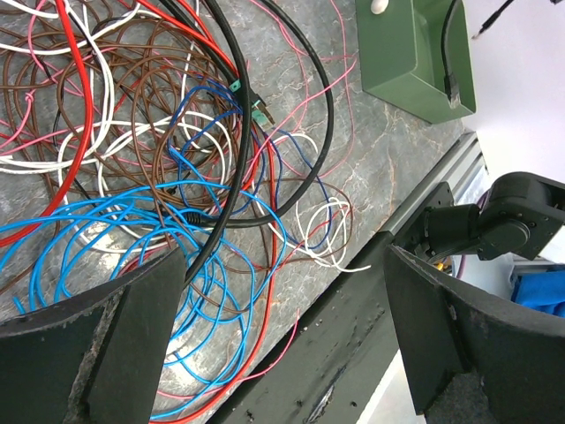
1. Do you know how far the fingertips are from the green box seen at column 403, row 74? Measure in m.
0.302 meters
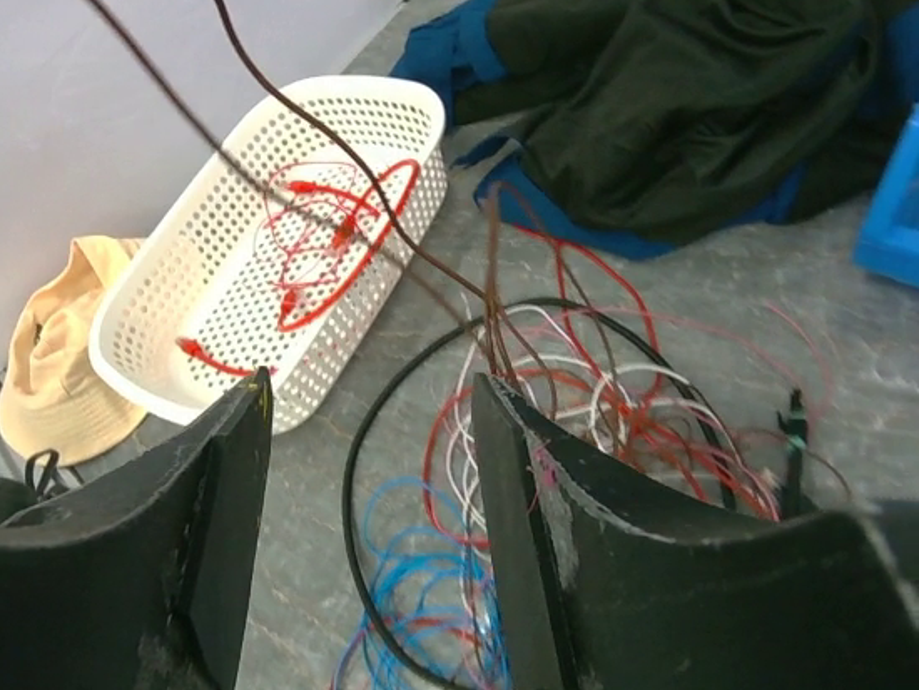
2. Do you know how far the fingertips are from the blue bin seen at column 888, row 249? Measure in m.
0.377 meters
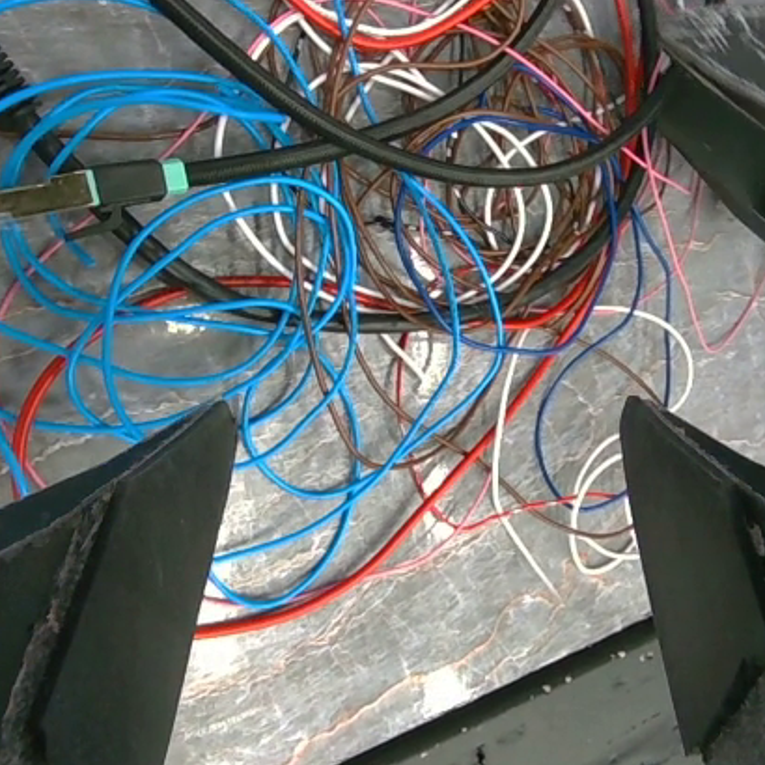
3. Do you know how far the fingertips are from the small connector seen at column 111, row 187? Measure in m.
0.090 meters
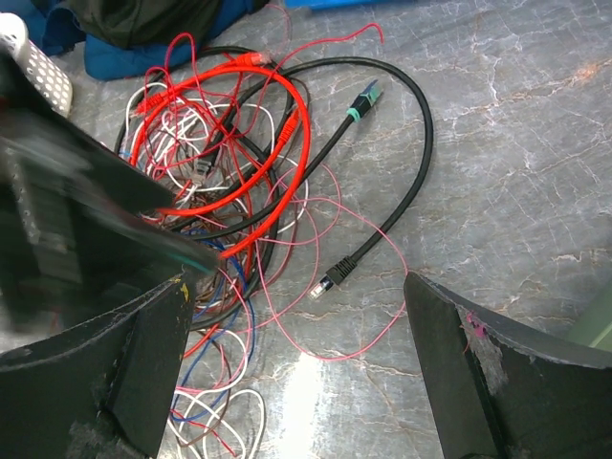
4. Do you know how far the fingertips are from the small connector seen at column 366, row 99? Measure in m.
0.217 meters
